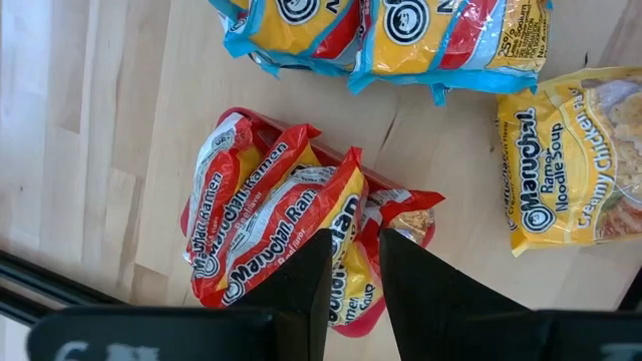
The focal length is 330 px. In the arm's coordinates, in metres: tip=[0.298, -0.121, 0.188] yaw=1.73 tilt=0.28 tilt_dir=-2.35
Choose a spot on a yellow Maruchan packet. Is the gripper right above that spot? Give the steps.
Yellow Maruchan packet: pixel (572, 125)
Where the gripper would land: (366, 197)
Offset right in the image: about 0.144 m
Offset up in the image: about 0.045 m
Image right, in the arm's axes = (cos(yaw), sin(yaw)) = (cos(1.73), sin(1.73)) = (-0.159, 0.987)
Image up, in the arm's axes = (-sin(yaw), cos(yaw)) = (-0.987, -0.159)
Move = offset right * image right + offset up * image up = 0.144 * (-0.159, 0.987) + 0.045 * (-0.987, -0.159) = (-0.067, 0.135) m
Target = tip + move = (0.298, -0.121) + (-0.067, 0.135) = (0.231, 0.014) m
Length of the move = sqrt((-0.067)^2 + 0.135^2) = 0.151 m
Lined up (within 0.02 m)? 0.151 >= 0.02, so no
